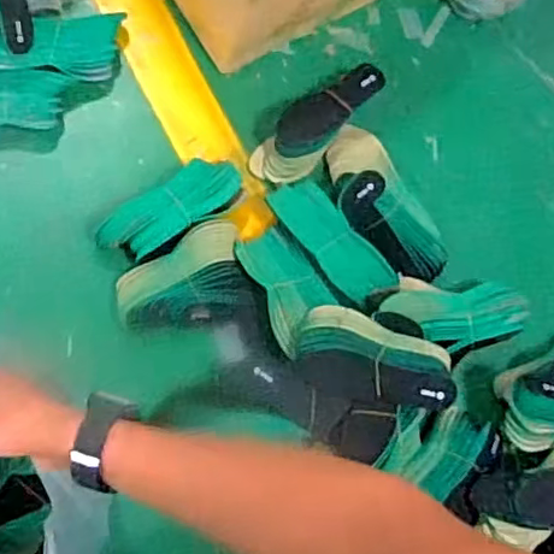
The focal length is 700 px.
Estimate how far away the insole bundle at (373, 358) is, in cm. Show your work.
Edge pixels: (296, 333), (454, 400)
Physical size ≈ 29.7 cm
Apparent size = √((454 − 296)² + (400 − 333)²) = 172 px
Depth = focal length × physical size ÷ apparent size = 700 × 29.7 ÷ 172 = 120.9 cm
